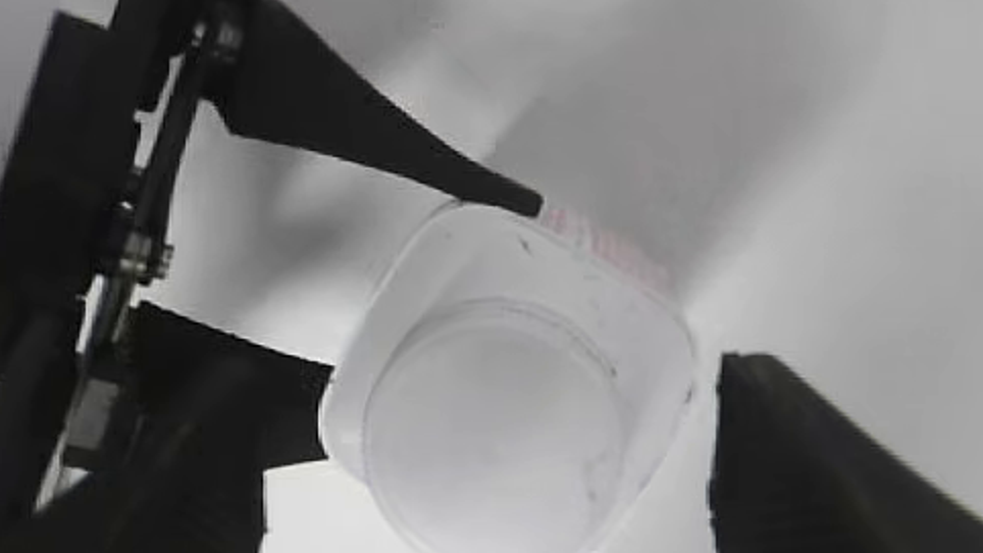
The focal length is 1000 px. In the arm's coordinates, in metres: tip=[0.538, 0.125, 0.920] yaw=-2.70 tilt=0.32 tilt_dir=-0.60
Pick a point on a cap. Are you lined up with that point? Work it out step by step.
Cap: pixel (492, 431)
Going straight down, the gripper lands at: (517, 367)
Gap right in the picture ≈ -0.003 m
Gap up in the picture ≈ -0.009 m
Picture right, in the arm's axes = (cos(yaw), sin(yaw)) = (cos(-2.70), sin(-2.70)) = (-0.904, -0.427)
Picture up, in the arm's axes = (-sin(yaw), cos(yaw)) = (0.427, -0.904)
Move = gap right × picture right + gap up × picture up = -0.003 × (-0.904, -0.427) + (-0.009) × (0.427, -0.904) = (-0.001, 0.009) m
Goal = tip + move = (0.538, 0.125) + (-0.001, 0.009) = (0.537, 0.134) m
Length of the move = √((-0.001)² + 0.009²) = 0.009 m
Lined up (within 0.02 m)? 0.009 < 0.02, so yes
